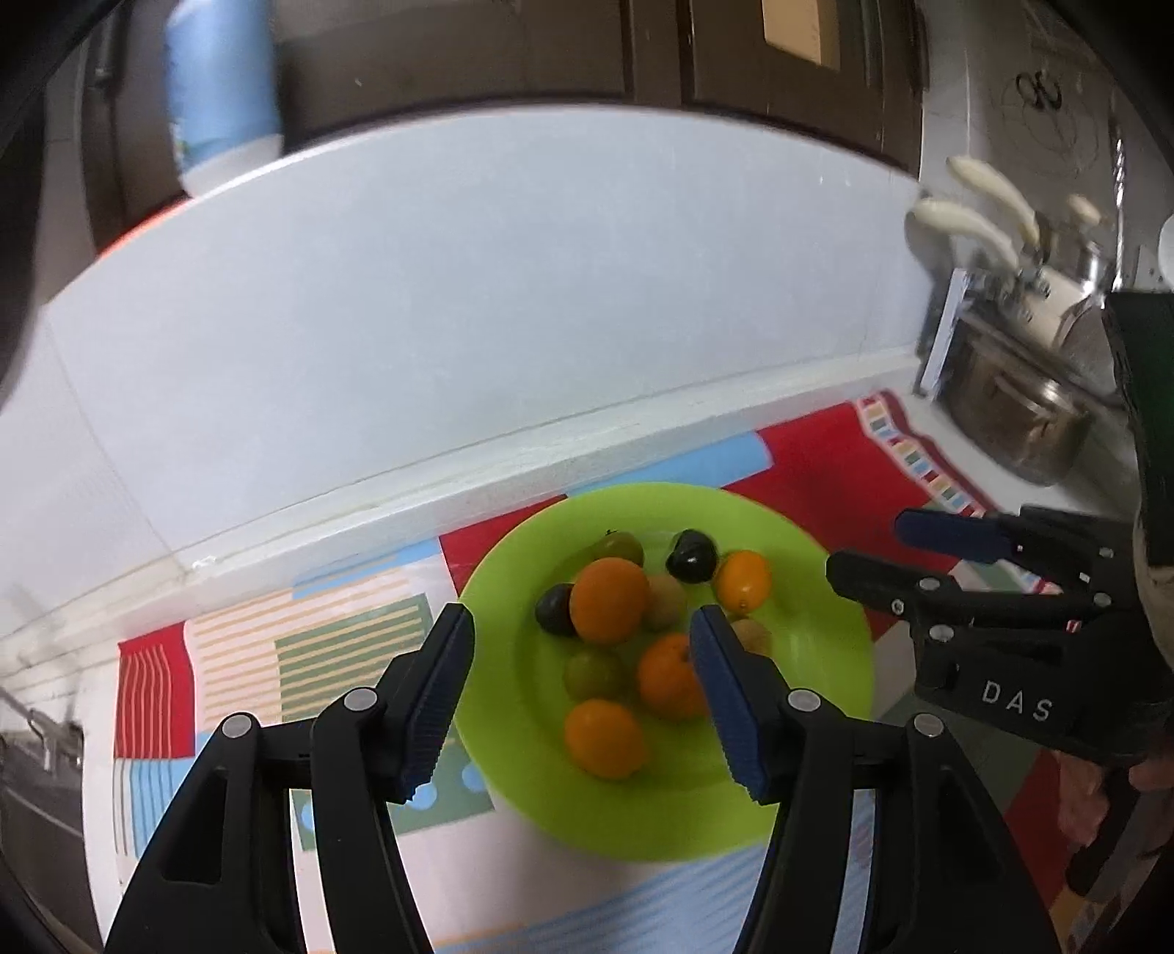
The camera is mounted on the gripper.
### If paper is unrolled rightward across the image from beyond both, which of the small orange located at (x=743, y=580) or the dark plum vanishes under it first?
the dark plum

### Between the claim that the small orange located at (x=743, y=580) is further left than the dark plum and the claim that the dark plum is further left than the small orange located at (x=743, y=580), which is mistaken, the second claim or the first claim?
the first claim

